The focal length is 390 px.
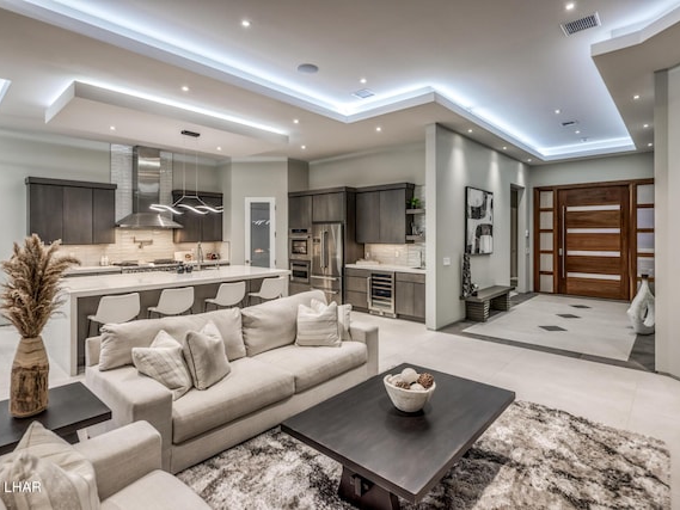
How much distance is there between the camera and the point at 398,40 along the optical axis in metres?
3.83

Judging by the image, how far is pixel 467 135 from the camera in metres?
6.53

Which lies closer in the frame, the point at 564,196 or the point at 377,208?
the point at 377,208

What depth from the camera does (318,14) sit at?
338cm

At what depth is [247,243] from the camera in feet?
28.2

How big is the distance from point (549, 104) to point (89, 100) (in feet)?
19.8

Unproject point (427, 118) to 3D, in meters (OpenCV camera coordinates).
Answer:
(1.23, -1.93, 5.59)

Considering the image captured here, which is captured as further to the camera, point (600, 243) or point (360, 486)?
point (600, 243)

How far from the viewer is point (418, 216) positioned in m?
7.11

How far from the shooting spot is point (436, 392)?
2626 mm

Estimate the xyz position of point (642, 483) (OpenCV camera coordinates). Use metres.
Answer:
(1.76, 1.33, 2.31)

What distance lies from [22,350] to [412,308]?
5.45 meters

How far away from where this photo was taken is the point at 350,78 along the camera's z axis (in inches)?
187

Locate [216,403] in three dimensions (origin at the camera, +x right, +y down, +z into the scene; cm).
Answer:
(-77, 93, 247)

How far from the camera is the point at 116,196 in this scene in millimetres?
7508

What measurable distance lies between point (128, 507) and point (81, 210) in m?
6.70

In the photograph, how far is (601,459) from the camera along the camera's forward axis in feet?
8.37

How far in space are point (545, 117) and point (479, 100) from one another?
1.57 metres

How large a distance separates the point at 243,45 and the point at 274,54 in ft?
1.08

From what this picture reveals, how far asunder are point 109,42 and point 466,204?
17.5ft

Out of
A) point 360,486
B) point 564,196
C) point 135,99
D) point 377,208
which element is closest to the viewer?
point 360,486

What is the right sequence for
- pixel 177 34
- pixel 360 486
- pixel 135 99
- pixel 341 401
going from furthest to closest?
pixel 135 99 > pixel 177 34 > pixel 341 401 > pixel 360 486

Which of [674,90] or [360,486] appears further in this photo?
[674,90]
